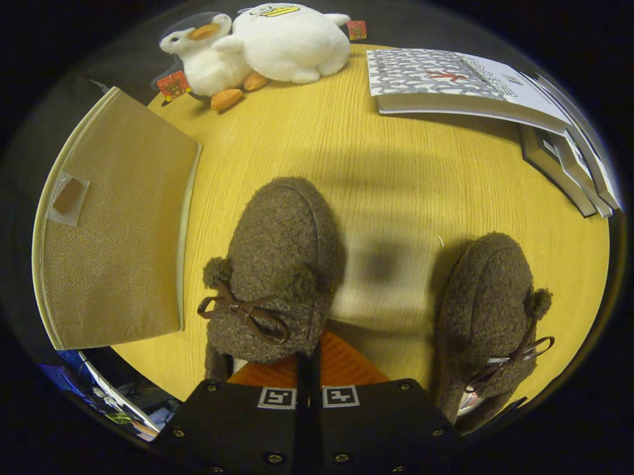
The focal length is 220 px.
**Question:** What's the depth of the round wooden table near (395, 165) in this frame? Tell me briefly.
**Answer:** 18.4 cm, roughly.

**Question:** What distance separates the point at (234, 148) from the camera? Tell me briefly.
**Answer:** 23.0 cm, roughly.

**Question:** Give me the range from the camera to the point at (223, 242). Tell me briefly.
**Answer:** Somewhere near 21.1 cm.

**Question:** How distant is the round wooden table near (395, 165) from the point at (337, 330)? Tell me briefly.
**Answer:** They're about 18.0 cm apart.

**Question:** Depth estimate for the point at (248, 285), please. Tell me briefly.
**Answer:** It's 11.2 cm away.

**Question:** For my depth test, please say which of the point at (183, 163) and the point at (273, 341) is the farther object. Tell me briefly.
**Answer:** The point at (183, 163) lies farther out.

**Question:** Estimate the distance from the camera to the point at (337, 330). Tell me briefly.
**Answer:** Roughly 17.3 cm from the viewpoint.

**Question:** I want to know how far the point at (223, 242) is from the point at (234, 148). Tell me briefly.
**Answer:** That's roughly 13.3 cm.

